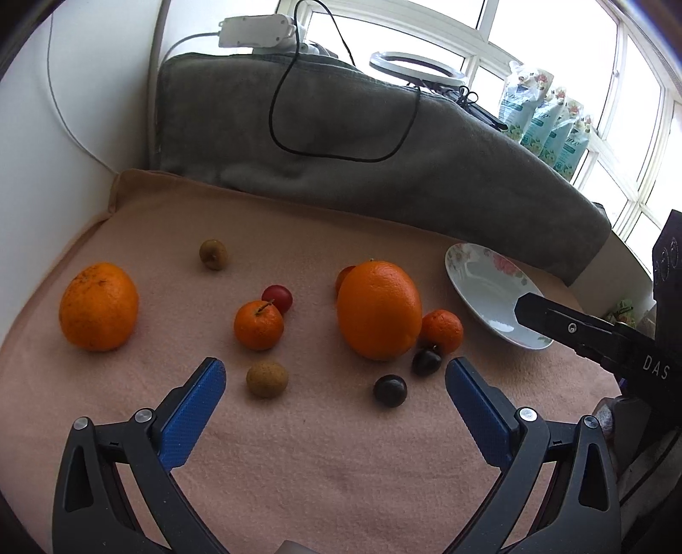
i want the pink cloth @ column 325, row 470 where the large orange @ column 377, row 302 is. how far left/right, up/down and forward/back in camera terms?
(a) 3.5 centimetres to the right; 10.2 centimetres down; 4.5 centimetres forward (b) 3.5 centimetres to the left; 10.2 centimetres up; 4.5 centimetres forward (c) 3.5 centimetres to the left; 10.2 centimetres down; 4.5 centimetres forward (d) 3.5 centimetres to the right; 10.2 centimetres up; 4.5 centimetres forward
(d) 3.5 centimetres to the right; 10.2 centimetres up; 4.5 centimetres forward
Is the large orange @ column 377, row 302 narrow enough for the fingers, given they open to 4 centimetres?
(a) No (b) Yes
(a) No
